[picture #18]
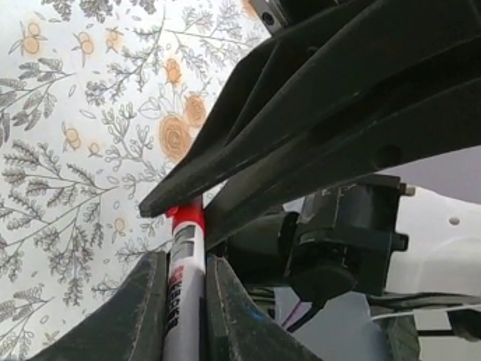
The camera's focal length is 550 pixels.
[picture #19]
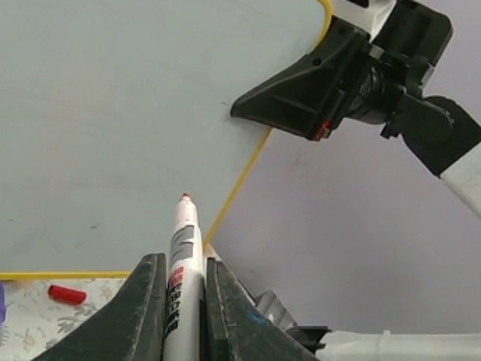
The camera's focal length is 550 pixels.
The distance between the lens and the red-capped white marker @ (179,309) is 11.9 cm.
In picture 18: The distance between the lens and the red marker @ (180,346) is 10.7 cm.
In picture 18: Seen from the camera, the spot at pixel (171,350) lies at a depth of 10.6 cm.
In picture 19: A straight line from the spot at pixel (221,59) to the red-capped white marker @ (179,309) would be 31.2 cm long.
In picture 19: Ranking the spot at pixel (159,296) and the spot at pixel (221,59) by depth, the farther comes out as the spot at pixel (221,59).
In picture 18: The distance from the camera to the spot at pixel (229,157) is 17.8 cm.
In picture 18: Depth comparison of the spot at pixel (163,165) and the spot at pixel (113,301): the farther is the spot at pixel (163,165).
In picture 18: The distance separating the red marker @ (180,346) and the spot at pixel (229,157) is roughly 8.2 cm.
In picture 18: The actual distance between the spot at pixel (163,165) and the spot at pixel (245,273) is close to 11.1 cm.
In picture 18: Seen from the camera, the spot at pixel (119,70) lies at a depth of 39.3 cm.
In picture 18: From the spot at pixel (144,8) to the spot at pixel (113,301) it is 36.3 cm.
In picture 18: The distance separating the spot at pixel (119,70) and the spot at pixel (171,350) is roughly 31.7 cm.
